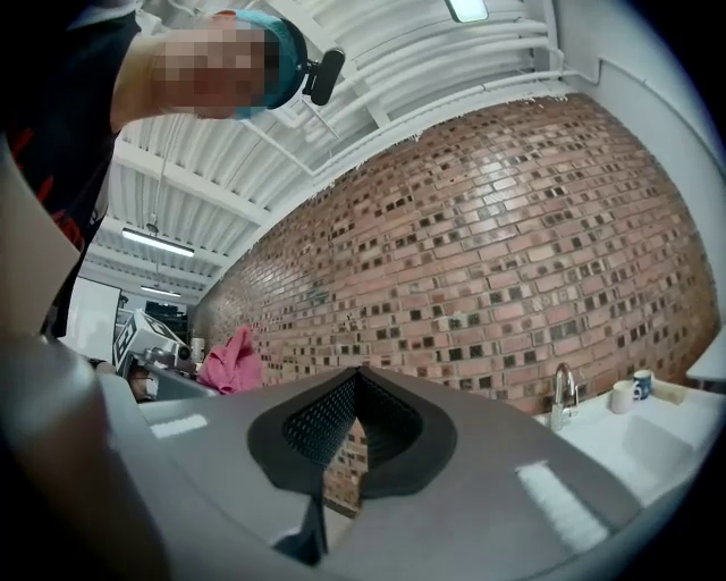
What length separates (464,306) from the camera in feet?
2.012

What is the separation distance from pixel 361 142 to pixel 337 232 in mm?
711

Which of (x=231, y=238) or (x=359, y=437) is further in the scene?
(x=231, y=238)

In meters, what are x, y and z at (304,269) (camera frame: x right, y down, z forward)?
(-0.428, -0.106, 1.209)

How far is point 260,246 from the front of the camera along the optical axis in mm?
1816

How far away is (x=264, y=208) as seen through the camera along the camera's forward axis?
78.11 inches

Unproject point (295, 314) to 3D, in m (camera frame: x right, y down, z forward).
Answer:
(-0.474, 0.215, 1.144)

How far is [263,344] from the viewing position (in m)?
1.299

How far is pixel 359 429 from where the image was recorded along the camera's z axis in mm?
699

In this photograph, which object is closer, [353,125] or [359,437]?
[359,437]

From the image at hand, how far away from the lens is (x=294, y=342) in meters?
1.087

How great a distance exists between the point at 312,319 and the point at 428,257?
763 millimetres

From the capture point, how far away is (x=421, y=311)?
70.4 cm

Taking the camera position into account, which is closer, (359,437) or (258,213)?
(359,437)

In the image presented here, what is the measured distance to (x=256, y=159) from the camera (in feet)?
4.363

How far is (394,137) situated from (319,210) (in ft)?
2.647

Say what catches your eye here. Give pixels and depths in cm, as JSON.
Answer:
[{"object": "pink cloth", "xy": [231, 361], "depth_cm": 15.0}]

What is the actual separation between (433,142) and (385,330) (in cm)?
117.7
